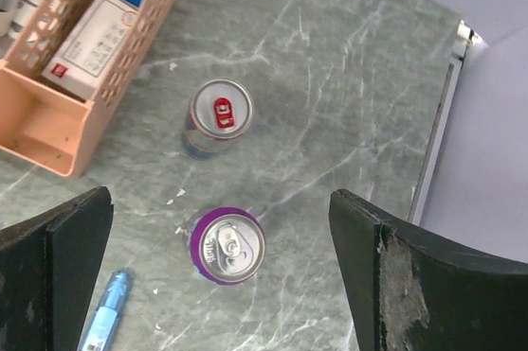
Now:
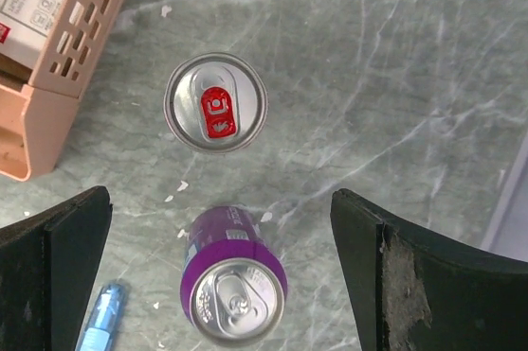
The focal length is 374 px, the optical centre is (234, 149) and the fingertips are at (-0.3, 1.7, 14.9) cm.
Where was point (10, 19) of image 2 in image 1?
[69, 62]
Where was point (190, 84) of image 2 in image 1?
[206, 95]
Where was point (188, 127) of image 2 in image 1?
[205, 121]
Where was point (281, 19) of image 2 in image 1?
[253, 76]
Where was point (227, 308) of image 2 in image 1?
[225, 252]
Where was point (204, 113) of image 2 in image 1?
[215, 113]
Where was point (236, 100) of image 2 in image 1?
[234, 107]
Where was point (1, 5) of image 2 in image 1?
[63, 52]
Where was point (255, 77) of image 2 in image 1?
[247, 95]
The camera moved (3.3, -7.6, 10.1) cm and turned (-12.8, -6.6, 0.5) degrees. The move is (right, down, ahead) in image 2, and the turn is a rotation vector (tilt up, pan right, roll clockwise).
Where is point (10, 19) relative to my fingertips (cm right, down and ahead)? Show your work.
In image 1: (69, 62)
Lens distortion: small
With the camera's turn undone = (69, 62) rotated by (12.8, 6.6, -0.5) degrees = (106, -25)
Shift in x = 106 - 10 = 96 px
Pixels from centre = 106 - 234 = -128 px
Depth = (focal length * move right - pixels from centre * move ahead) / shift = (374 * 3.3 - (-128) * 10.1) / 96 = (1234.2 - (-1292.8)) / 96 = 2527 / 96 = 26.3 cm
Right of the camera: about -16.0 cm
Down from the camera: about -9.3 cm
Offset = (right, down, depth) - fingertips = (-16.0, -9.3, 26.3) - (-0.3, 1.7, 14.9) = (-15.7, -11.0, 11.4) cm
Between the fingers? no
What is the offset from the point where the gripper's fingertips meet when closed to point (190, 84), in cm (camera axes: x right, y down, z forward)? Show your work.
In image 1: (206, 95)
Lens distortion: small
With the camera's turn undone = (206, 95) rotated by (12.8, 6.6, -0.5) degrees = (248, 6)
Shift in y = 6 - 84 = -78 px
Pixels from centre = 6 - 149 = -143 px
Depth = (focal length * move down - pixels from centre * move ahead) / shift = (374 * (-7.6) - (-143) * 10.1) / (-78) = (-2842.4 - (-1444.3)) / (-78) = -1398.1 / (-78) = 17.9 cm
Right of the camera = (x - centre x) * depth / focal length = (190 - 234) * 17.9 / 374 = -2.1 cm
Down from the camera = (y - centre y) * depth / focal length = (84 - 149) * 17.9 / 374 = -3.1 cm
Offset = (right, down, depth) - fingertips = (-2.1, -3.1, 17.9) - (-0.3, 1.7, 14.9) = (-1.8, -4.8, 3.0) cm
Between the fingers? no
